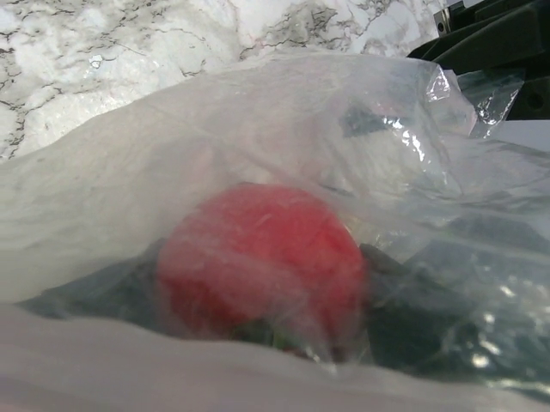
The picture puts pixel column 481, row 24 at a depth of 18.1 centimetres.
distance from pixel column 43, row 288 to pixel column 12, row 295 is roughly 0.9 centimetres
From pixel column 186, row 92 to pixel column 481, row 24 it is 17.0 centimetres.
Of pixel column 79, row 202 and pixel column 43, row 288, nearest the camera position is pixel column 43, row 288.
